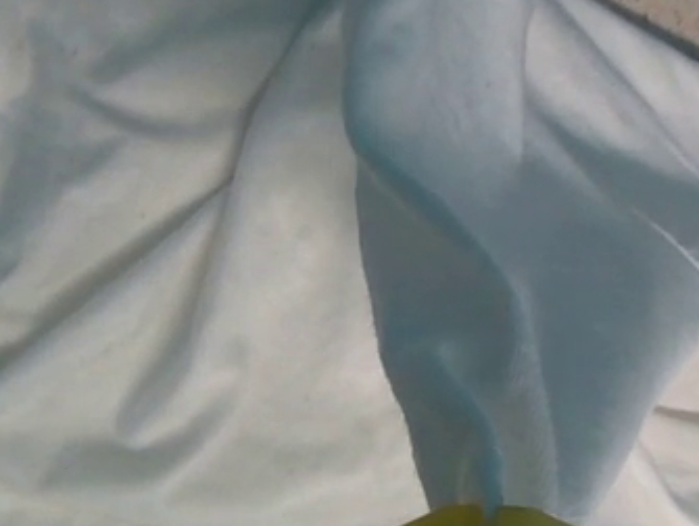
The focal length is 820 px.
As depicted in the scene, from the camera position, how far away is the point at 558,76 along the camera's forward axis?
0.276 m

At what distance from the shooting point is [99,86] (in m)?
0.226

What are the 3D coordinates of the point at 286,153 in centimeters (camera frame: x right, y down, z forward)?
(-1.8, -3.3, 25.0)

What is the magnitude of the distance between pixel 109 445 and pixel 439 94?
0.139 m

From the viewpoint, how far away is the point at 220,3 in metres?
0.234

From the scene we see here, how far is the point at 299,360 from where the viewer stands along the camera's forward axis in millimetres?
266

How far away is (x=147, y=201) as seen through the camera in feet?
0.779

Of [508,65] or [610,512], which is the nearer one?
[508,65]

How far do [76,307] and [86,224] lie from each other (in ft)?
0.077

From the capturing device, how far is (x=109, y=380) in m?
0.243

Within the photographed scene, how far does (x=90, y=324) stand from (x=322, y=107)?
3.58 inches

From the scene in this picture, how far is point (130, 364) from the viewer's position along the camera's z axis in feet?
0.803

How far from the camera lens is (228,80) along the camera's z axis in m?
0.239

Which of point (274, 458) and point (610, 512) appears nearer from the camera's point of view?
point (274, 458)

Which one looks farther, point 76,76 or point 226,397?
point 226,397

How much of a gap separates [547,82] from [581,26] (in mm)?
28

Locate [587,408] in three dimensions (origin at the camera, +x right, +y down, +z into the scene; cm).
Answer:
(7.9, 4.8, 26.2)

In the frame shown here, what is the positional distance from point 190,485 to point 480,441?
0.163 metres

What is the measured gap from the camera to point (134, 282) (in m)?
0.240

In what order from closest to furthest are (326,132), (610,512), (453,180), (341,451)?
(453,180) < (326,132) < (341,451) < (610,512)

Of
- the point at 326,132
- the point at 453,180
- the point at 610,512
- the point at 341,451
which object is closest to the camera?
the point at 453,180

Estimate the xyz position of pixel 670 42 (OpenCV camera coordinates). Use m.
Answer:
(0.126, -0.087, 0.305)

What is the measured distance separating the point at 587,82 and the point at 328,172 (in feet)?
0.331
